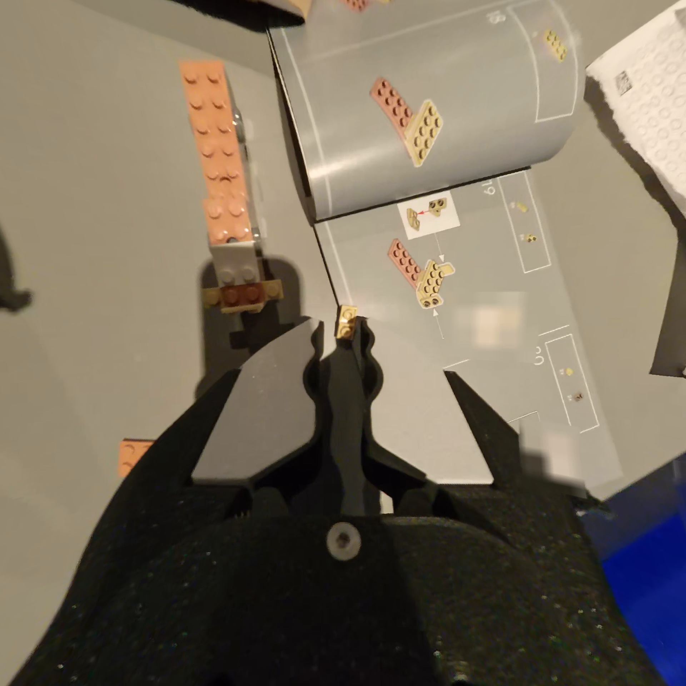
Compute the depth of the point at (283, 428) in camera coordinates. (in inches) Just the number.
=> 2.9
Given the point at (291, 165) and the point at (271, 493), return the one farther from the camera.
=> point at (291, 165)
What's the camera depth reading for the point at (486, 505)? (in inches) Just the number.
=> 2.3
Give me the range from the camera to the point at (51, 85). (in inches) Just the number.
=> 5.3
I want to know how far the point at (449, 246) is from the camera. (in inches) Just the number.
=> 6.1
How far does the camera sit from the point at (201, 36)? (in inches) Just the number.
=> 5.7
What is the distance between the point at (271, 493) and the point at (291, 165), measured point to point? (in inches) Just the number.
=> 6.0
